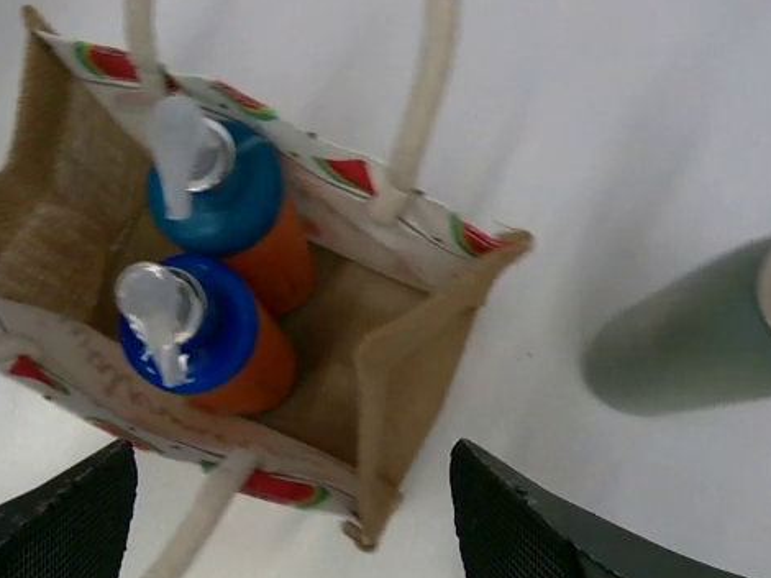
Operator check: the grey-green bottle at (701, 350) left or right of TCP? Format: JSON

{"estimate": "right"}

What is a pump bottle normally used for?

It is used to dispense liquid, such as soap or lotion.

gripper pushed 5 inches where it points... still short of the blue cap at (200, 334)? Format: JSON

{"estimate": false}

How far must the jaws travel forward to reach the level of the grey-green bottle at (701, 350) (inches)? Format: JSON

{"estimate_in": 3.1}

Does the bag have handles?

Yes, it has handles.

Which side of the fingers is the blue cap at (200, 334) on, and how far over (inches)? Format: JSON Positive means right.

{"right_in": -1.3}

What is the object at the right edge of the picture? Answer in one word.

Bottle

